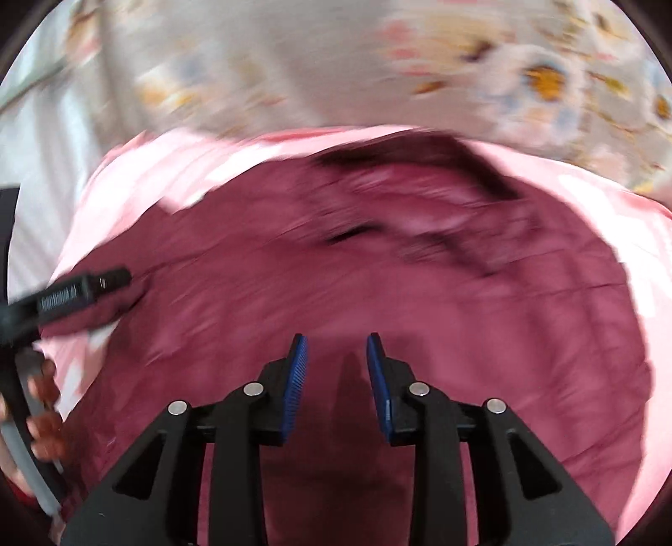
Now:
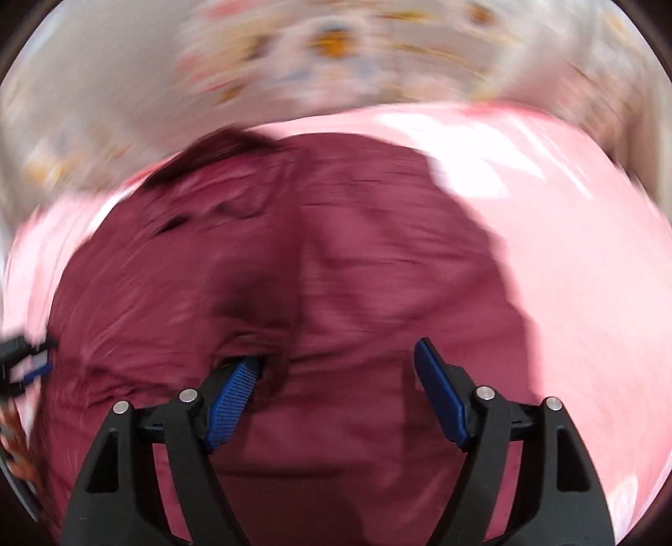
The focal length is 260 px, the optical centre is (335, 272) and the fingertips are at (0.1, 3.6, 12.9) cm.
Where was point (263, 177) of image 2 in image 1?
[505, 227]
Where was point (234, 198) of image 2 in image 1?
[451, 230]
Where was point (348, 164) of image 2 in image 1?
[569, 242]
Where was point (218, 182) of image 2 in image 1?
[424, 196]
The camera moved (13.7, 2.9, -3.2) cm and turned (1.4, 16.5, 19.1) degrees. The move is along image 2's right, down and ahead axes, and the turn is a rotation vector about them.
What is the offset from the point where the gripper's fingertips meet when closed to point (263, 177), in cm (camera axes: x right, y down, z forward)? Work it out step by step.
In image 1: (505, 227)
Lens distortion: too large to triangulate
Estimated depth ≈ 25.3 cm
Right of the camera ≈ -7.7 cm
Down from the camera ≈ -10.0 cm
From the fingertips = (right, down, depth) - fingertips = (-7.7, -10.0, 25.3) - (0.1, 3.6, 12.9) = (-7.8, -13.6, 12.4) cm
Between the fingers? no
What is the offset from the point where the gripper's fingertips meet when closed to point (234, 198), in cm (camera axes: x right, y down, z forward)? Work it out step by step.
In image 1: (451, 230)
Lens distortion: too large to triangulate
Estimated depth ≈ 25.7 cm
Right of the camera ≈ -11.0 cm
Down from the camera ≈ -7.9 cm
From the fingertips = (right, down, depth) - fingertips = (-11.0, -7.9, 25.7) - (0.1, 3.6, 12.9) = (-11.1, -11.5, 12.8) cm
Between the fingers? no
